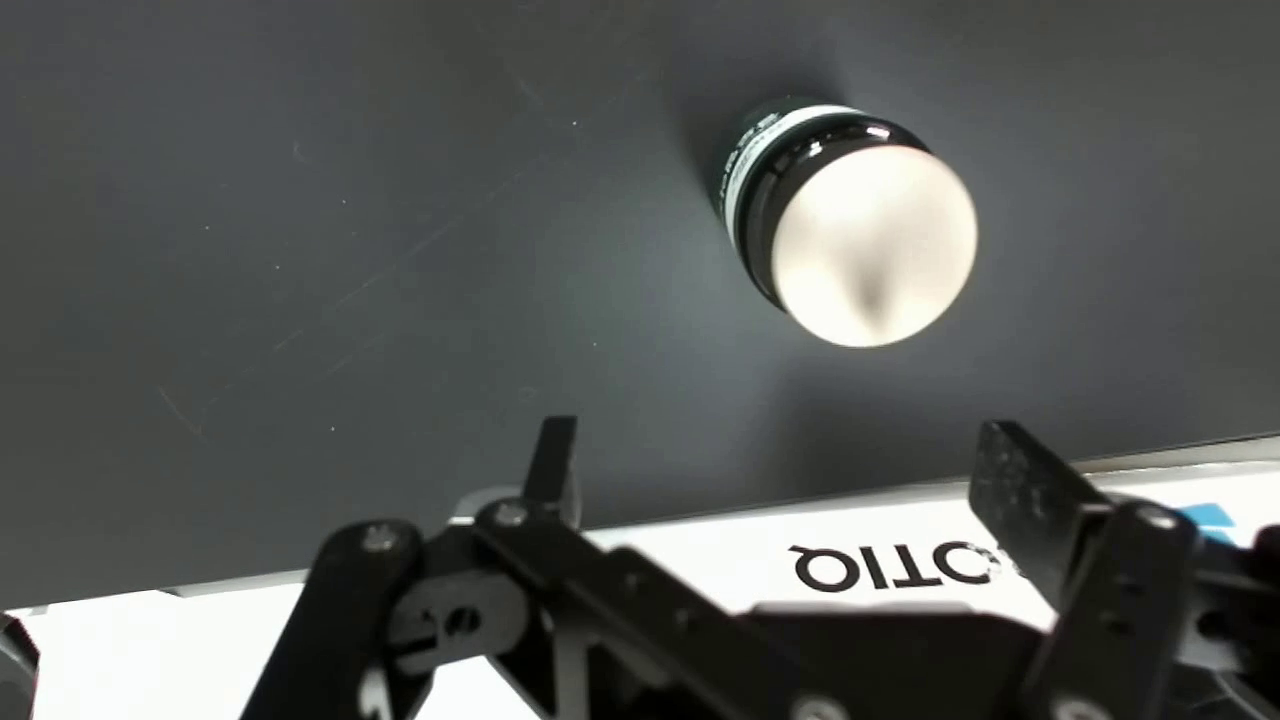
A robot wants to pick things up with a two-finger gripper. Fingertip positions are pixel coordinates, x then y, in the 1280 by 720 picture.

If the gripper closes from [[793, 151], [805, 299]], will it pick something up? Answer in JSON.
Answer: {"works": false, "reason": "too_narrow"}

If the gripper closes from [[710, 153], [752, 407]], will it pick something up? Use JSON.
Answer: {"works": false, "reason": "slips"}

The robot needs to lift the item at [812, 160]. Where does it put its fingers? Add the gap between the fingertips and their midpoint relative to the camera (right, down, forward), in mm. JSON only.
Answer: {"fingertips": [[739, 319], [941, 107]], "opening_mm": 82, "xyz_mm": [57, -43, 218]}

